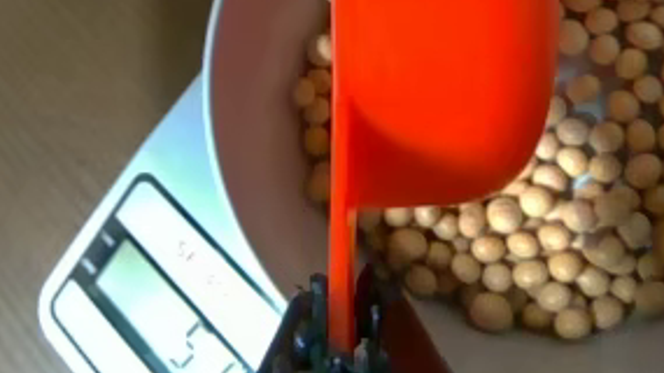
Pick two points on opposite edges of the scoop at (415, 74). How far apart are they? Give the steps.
Actual size ≈ 2.8 cm
Edge pixels: (333, 74), (552, 76)
Apparent size = √((552 - 333)² + (76 - 74)²) = 219 px
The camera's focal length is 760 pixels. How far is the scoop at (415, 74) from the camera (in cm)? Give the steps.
Distance = focal length · actual size / apparent size = 760 · 2.8 / 219 = 9.7 cm
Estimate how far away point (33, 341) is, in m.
0.242
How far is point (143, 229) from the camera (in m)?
0.214
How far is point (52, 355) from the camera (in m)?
0.239
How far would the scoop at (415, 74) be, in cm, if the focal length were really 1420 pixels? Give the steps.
Distance = focal length · actual size / apparent size = 1420 · 2.8 / 219 = 18.2 cm
